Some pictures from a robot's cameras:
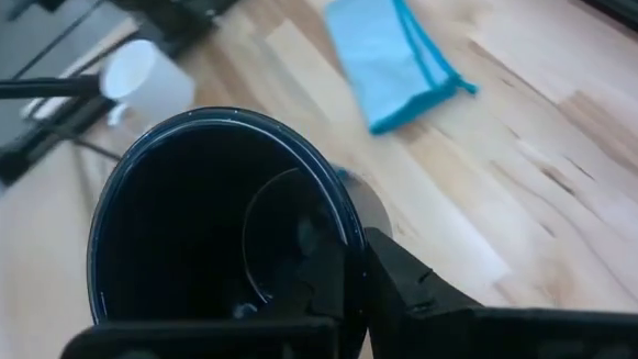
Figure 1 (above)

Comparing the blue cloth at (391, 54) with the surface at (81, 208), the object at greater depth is the blue cloth at (391, 54).
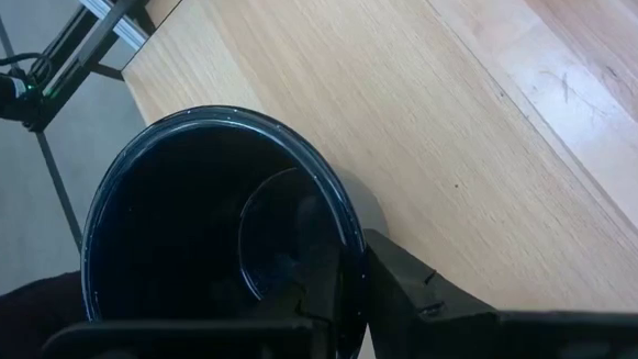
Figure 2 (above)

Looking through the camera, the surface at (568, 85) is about 11.1 in away.
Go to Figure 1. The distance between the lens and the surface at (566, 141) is 12.6 in.
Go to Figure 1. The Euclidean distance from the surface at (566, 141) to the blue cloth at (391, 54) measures 7.6 in.
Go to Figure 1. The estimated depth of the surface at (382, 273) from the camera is 3.0 in.
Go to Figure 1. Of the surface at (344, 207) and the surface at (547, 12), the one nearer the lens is the surface at (344, 207).
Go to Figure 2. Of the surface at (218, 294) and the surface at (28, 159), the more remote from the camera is the surface at (28, 159).
